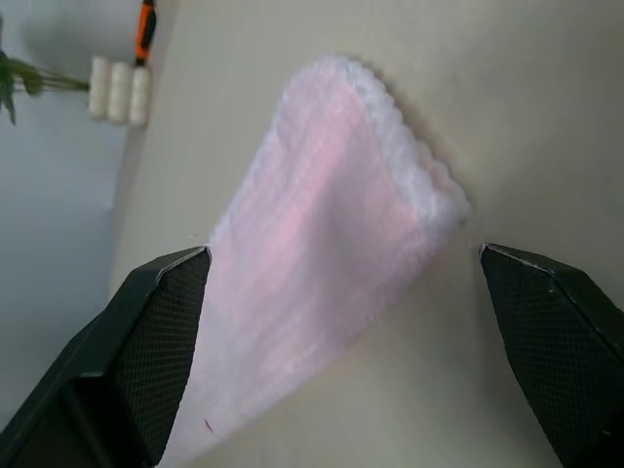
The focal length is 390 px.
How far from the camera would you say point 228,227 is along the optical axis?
0.232m

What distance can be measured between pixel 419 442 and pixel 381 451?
0.018 metres

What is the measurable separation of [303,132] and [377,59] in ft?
0.146

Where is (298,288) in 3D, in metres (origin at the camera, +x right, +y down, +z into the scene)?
(-0.004, 0.024, 0.164)

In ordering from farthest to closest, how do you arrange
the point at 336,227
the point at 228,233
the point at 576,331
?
the point at 228,233 > the point at 336,227 > the point at 576,331

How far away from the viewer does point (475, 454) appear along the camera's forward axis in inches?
3.69

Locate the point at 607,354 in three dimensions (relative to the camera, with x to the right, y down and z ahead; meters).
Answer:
(0.047, 0.019, 0.060)

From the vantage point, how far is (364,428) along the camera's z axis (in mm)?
130

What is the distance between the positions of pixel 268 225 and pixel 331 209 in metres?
0.051

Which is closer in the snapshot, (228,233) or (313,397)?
(313,397)

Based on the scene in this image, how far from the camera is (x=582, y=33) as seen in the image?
0.083 meters

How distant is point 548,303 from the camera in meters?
0.071

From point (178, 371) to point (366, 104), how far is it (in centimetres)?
9.9

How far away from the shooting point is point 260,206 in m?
0.198

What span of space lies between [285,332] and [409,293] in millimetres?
77

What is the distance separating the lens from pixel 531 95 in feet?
0.294

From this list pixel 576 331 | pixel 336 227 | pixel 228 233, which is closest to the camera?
pixel 576 331

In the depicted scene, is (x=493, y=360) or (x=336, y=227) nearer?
(x=493, y=360)

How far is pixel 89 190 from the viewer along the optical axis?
32.90 inches

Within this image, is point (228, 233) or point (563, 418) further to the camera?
point (228, 233)

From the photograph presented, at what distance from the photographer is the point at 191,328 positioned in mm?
87

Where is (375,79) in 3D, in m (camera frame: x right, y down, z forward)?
(0.022, -0.051, 0.129)

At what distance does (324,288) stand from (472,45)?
0.093 m
